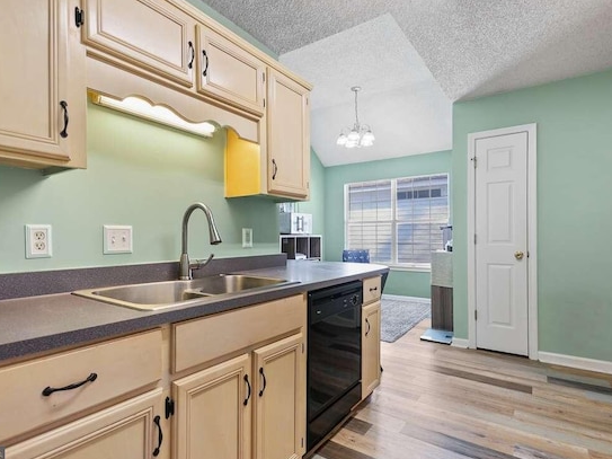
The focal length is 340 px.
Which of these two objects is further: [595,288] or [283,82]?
[595,288]

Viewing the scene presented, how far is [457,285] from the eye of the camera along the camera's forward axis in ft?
11.2

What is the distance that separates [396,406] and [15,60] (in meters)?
2.54

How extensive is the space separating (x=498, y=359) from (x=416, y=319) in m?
1.46

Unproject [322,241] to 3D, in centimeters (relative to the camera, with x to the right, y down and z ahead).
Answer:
(33, 25, 685)

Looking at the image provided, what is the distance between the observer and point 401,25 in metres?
2.75

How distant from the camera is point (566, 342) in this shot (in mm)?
2963

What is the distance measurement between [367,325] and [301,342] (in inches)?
28.6

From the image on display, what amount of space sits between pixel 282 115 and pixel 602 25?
7.94 ft

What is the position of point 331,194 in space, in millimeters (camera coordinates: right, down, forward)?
(511, -703, 6789)

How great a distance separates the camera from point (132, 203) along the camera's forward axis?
1575mm

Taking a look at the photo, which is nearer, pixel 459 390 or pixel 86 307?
pixel 86 307

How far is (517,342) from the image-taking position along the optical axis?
3.14 meters

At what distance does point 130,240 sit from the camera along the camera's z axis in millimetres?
1552

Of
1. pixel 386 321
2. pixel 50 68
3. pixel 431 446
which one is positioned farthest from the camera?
pixel 386 321

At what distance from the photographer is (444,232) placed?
4.57 m

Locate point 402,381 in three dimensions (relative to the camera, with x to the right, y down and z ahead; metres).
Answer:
(0.74, 1.17, 2.61)

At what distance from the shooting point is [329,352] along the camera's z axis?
1794 mm

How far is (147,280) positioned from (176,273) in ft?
0.52

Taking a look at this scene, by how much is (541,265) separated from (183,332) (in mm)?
3187

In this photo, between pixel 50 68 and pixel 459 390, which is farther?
pixel 459 390

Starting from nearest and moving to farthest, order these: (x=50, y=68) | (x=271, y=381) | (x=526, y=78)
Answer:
(x=50, y=68) < (x=271, y=381) < (x=526, y=78)

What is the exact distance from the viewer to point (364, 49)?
3.61 m
